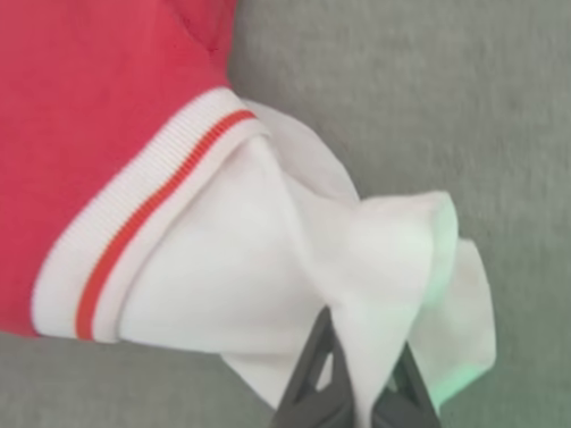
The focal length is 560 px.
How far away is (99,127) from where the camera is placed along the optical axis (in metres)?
0.147

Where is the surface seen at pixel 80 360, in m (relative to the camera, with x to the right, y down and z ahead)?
(-0.055, 0.040, 0.160)

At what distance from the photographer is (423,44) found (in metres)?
0.165

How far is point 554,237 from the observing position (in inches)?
5.47

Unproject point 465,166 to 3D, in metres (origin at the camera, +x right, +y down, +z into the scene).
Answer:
(0.050, -0.013, 0.150)

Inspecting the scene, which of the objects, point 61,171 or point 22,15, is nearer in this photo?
point 61,171

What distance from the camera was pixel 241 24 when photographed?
0.183 m

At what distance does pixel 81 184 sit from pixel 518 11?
130 mm

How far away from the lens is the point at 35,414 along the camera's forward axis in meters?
0.159

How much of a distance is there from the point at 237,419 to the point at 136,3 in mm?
116

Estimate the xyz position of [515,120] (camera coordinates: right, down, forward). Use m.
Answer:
(0.064, -0.026, 0.151)

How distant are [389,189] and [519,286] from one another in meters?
0.043

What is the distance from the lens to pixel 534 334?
134mm

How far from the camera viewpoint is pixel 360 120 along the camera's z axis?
0.161 meters

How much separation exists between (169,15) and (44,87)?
0.128 ft

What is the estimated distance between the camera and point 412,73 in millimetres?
163

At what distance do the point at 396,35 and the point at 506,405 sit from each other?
0.356 ft

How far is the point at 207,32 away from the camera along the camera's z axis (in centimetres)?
16.5
